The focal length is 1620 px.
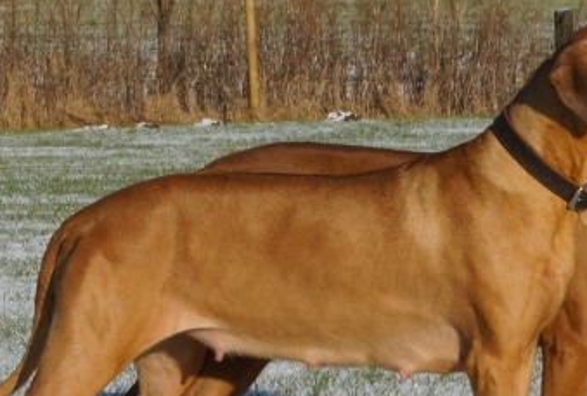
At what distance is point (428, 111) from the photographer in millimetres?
27198

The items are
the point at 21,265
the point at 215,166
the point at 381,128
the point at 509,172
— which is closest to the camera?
the point at 509,172

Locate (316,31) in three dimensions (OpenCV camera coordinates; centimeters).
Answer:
(38, -281, 2756)

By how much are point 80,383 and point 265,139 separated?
19.0 meters

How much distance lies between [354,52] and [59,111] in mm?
4976

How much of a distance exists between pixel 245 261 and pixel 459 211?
69 centimetres

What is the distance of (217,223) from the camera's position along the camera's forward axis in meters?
5.11

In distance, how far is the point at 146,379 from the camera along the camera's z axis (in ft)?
18.5

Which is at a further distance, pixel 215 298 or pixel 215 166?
pixel 215 166

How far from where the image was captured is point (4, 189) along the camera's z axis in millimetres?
17945

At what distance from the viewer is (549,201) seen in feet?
16.2

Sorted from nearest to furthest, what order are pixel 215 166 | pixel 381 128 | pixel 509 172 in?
pixel 509 172 → pixel 215 166 → pixel 381 128

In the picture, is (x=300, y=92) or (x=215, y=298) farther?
(x=300, y=92)

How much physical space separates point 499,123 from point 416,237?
447 millimetres

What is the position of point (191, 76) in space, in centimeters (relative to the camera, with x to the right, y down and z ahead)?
(-172, -206, 2788)

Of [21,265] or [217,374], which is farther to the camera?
[21,265]

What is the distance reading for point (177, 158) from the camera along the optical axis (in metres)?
21.2

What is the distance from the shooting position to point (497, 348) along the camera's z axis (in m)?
4.88

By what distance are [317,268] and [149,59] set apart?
23.0 meters

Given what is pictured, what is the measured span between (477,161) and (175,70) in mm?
23118

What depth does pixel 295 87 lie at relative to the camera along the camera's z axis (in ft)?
89.6

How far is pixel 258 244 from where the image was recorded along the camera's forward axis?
16.8 ft

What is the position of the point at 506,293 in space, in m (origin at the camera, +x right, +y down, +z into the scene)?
(0.64, 0.29, 4.89)
